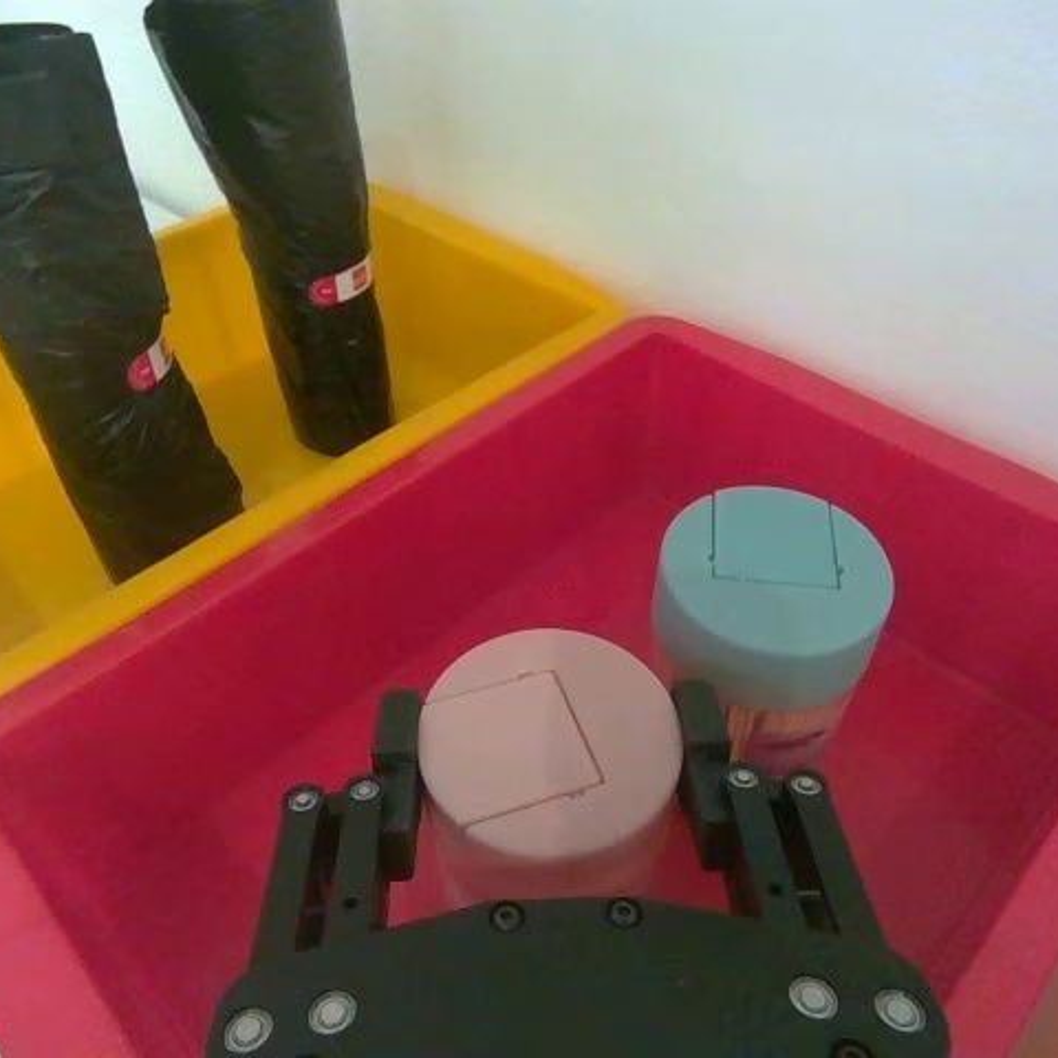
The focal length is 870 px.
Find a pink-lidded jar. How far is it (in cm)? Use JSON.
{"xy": [547, 761], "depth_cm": 15.5}
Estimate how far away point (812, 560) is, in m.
0.184
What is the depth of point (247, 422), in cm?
35.5
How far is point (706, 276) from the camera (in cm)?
27.8
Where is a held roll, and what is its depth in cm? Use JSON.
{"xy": [58, 265], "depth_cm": 20.4}
